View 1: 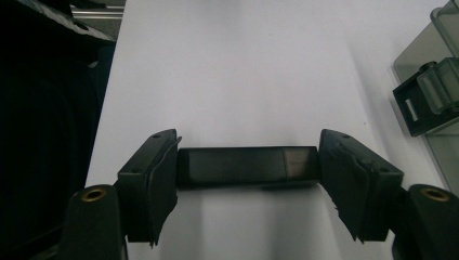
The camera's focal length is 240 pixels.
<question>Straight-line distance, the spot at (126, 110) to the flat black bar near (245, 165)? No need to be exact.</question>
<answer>Roughly 3 inches.</answer>
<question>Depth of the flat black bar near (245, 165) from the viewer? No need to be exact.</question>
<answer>Roughly 4 inches.</answer>
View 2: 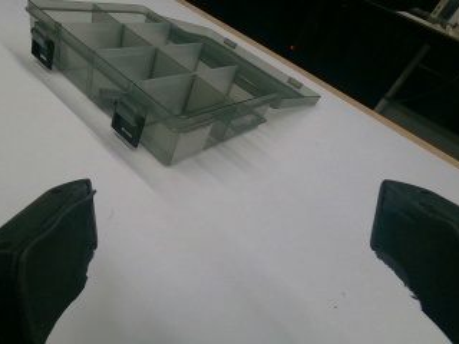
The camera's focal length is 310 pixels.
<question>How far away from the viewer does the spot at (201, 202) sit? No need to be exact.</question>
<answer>Roughly 8 inches.</answer>
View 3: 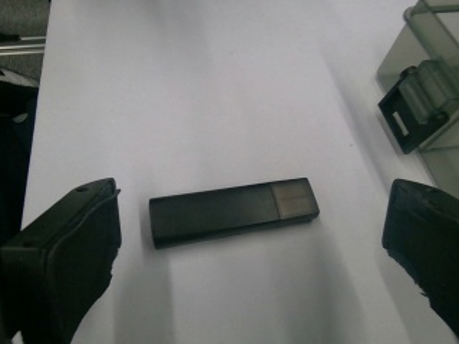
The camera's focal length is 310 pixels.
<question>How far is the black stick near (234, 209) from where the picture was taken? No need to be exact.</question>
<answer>Roughly 4 inches.</answer>
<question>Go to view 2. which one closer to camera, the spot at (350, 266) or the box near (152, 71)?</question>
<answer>The spot at (350, 266).</answer>
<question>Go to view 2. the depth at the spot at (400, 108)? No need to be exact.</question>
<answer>Roughly 67 inches.</answer>
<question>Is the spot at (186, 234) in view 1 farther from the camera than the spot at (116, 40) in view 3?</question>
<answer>No.</answer>
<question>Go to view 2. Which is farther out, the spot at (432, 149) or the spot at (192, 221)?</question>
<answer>The spot at (432, 149).</answer>
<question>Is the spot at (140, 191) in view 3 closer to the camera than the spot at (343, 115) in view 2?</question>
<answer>Yes.</answer>
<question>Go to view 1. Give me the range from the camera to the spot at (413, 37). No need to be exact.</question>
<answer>Roughly 6 inches.</answer>
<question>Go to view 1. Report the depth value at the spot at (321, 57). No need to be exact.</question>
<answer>Roughly 6 inches.</answer>
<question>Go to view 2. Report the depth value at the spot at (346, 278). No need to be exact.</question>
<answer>Roughly 8 inches.</answer>
